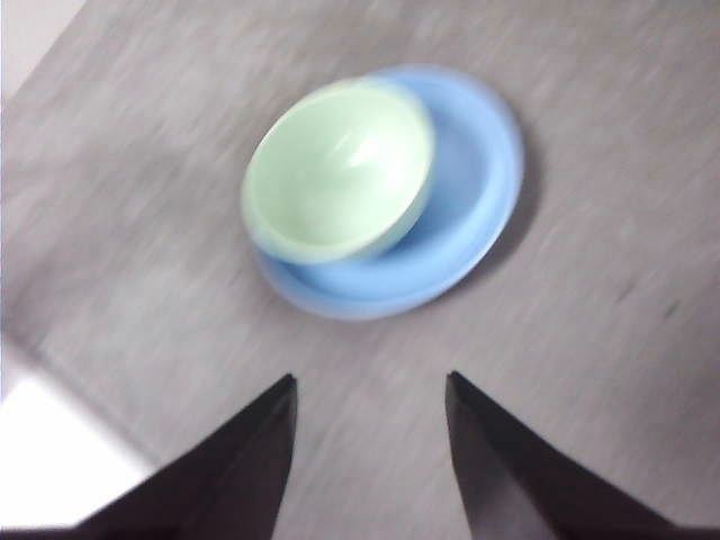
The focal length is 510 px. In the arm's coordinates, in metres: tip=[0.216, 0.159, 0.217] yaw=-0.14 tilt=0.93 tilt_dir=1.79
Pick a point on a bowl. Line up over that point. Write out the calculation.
Bowl: pixel (339, 168)
Where the gripper would land: (516, 473)
Gap right in the image ~ -0.105 m
Gap up in the image ~ 0.225 m
Image right, in the arm's axes = (cos(yaw), sin(yaw)) = (cos(-0.14), sin(-0.14)) = (0.990, -0.140)
Image up, in the arm's axes = (-sin(yaw), cos(yaw)) = (0.140, 0.990)
Move = gap right * image right + gap up * image up = -0.105 * (0.990, -0.140) + 0.225 * (0.140, 0.990) = (-0.072, 0.237) m
Target = tip + move = (0.216, 0.159) + (-0.072, 0.237) = (0.144, 0.396) m
Length of the move = sqrt((-0.072)**2 + 0.237**2) = 0.248 m
Lined up before the move (within 0.02 m)? 0.248 >= 0.02, so no
